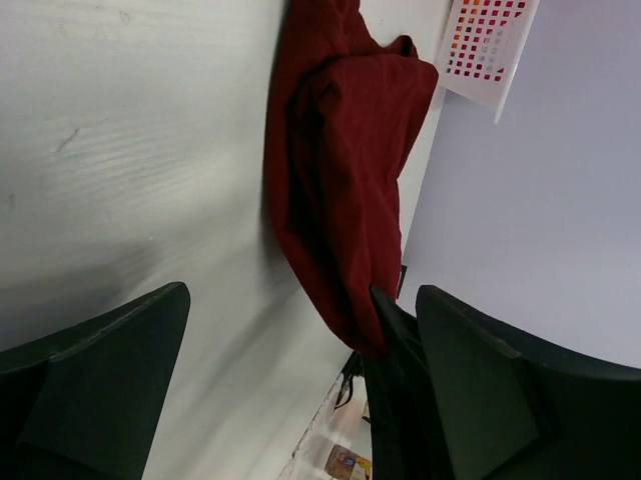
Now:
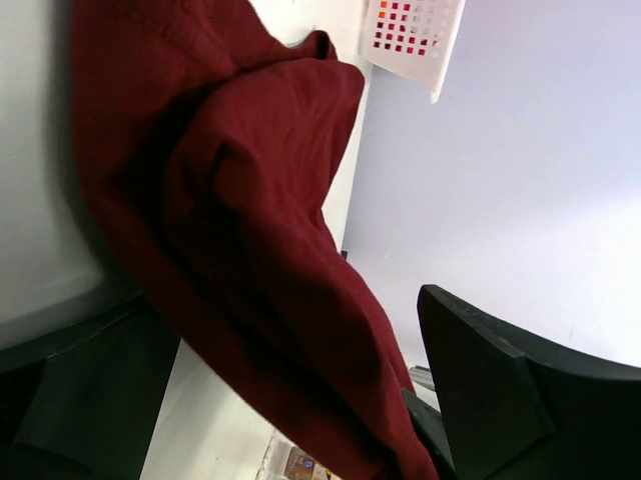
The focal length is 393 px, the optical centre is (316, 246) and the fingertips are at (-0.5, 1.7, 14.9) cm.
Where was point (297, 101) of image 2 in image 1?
[387, 80]
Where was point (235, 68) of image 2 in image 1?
[349, 52]
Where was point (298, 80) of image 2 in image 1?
[389, 66]
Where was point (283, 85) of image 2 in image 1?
[379, 66]
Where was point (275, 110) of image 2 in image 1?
[371, 79]
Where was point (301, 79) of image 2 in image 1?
[391, 66]
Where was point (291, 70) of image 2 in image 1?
[385, 58]
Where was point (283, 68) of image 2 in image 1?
[380, 56]
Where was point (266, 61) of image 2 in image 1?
[368, 52]
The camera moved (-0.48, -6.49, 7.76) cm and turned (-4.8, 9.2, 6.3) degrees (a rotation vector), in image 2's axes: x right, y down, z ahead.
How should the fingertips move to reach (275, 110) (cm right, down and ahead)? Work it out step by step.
Match in image 1: (371, 79)
Lens distortion: small
With the camera's turn undone = (371, 79) rotated by (4.8, -9.2, -6.3) degrees = (287, 38)
Parallax in y = 38 - 110 = -72 px
Pixels from centre = 38 - 246 = -208 px
Depth = (focal length × move down - pixels from centre × move ahead) / parallax = (393 × (-6.49) - (-208) × 7.76) / (-72) = (-2550.57 - (-1614.08)) / (-72) = -936.49 / (-72) = 13.0 cm
Right of the camera = (x - centre x) × depth / focal length = (275 - 316) × 13.0 / 393 = -1.4 cm
Down from the camera = (y - centre y) × depth / focal length = (110 - 246) × 13.0 / 393 = -4.5 cm
Offset = (right, down, depth) - fingertips = (-1.4, -4.5, 13.0) - (-0.5, 1.7, 14.9) = (-0.9, -6.2, -1.9) cm
Between the fingers? no
